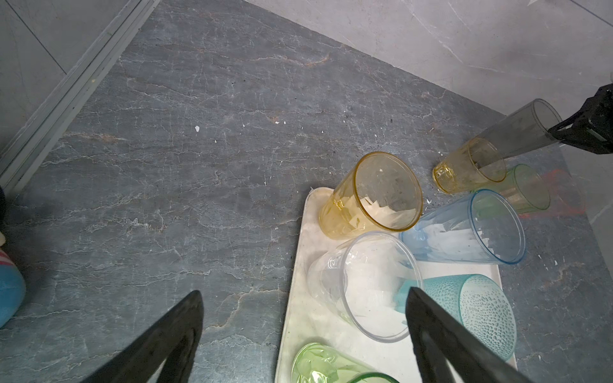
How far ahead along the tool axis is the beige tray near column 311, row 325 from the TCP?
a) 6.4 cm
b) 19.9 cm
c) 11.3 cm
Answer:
c
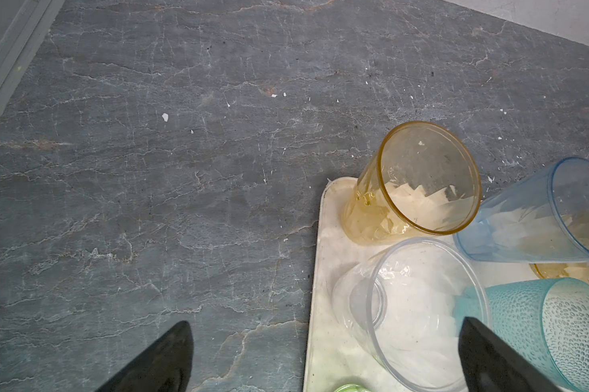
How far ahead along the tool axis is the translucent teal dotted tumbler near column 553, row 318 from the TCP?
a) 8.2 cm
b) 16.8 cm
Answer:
a
